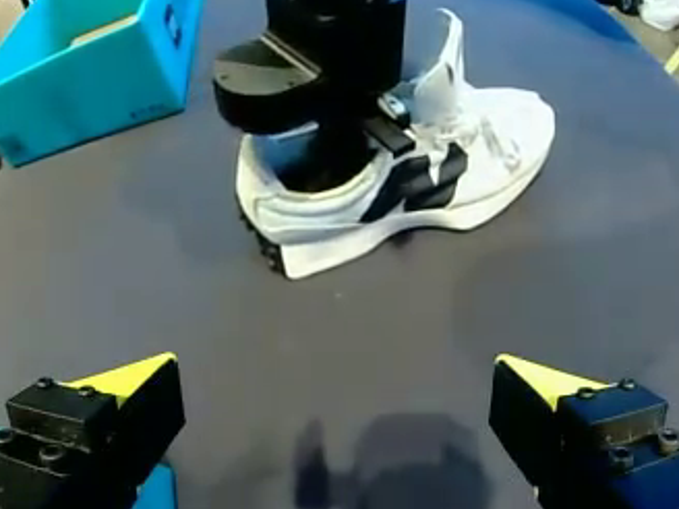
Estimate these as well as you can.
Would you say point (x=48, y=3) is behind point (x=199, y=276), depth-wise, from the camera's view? yes
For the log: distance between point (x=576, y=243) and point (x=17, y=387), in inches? About 22 inches.
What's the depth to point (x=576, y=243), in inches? Point (x=576, y=243) sits about 14 inches away.
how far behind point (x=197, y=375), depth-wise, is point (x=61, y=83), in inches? Just about 3 inches.
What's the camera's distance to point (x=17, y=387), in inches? It's roughly 13 inches from the lens.
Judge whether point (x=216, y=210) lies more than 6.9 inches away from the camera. yes
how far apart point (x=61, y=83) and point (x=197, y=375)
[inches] About 15 inches apart.
